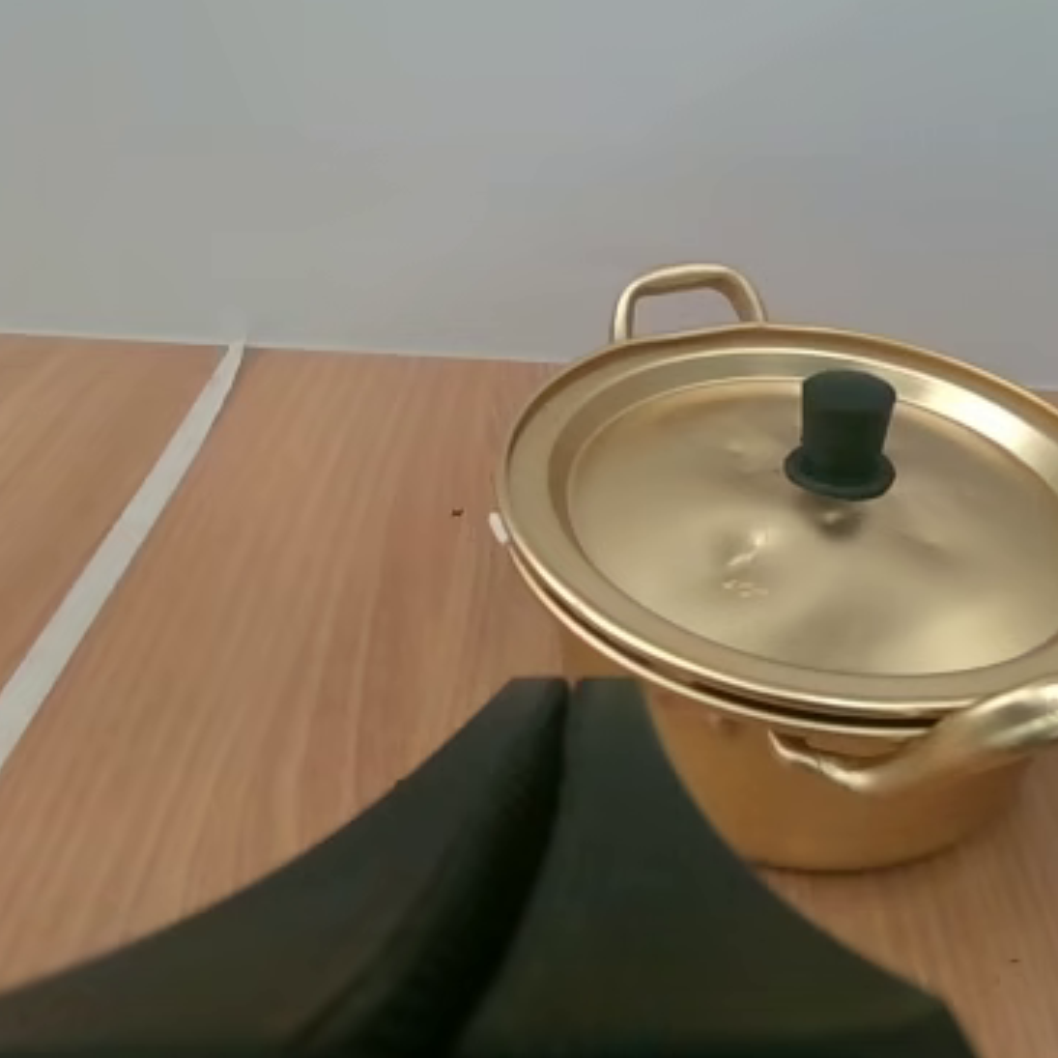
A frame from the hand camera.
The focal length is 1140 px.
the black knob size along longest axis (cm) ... 3
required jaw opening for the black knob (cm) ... 2
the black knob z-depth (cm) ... 28
